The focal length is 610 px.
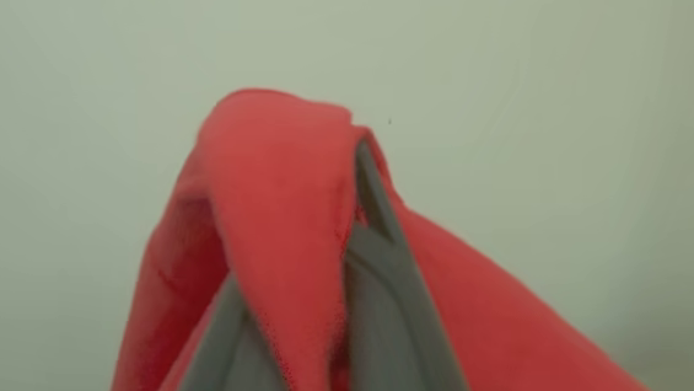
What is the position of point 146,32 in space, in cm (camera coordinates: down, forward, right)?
(-16.3, 58.6, -20.0)

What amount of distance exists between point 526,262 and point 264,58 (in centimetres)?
42.2

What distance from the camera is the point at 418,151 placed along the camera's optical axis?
0.707 metres

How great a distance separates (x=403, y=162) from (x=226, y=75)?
8.67 inches

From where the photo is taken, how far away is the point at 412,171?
27.69 inches

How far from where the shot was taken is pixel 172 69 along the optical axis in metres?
0.605

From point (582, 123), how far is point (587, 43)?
0.311 ft

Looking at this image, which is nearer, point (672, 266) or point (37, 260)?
point (37, 260)

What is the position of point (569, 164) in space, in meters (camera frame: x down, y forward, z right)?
(-0.039, 0.764, 0.271)

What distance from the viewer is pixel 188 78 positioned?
0.612m

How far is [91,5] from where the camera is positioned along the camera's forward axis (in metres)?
0.565

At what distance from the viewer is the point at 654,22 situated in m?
0.728

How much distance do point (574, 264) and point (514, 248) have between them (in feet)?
0.313

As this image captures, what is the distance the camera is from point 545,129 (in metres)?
0.740

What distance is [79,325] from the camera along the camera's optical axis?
66.6 cm

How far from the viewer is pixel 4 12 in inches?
21.46

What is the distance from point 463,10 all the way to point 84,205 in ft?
1.516

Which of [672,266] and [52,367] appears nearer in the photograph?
[52,367]

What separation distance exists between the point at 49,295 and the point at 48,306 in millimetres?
14

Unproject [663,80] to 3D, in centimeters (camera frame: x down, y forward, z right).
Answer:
(-14.0, 75.8, 38.2)
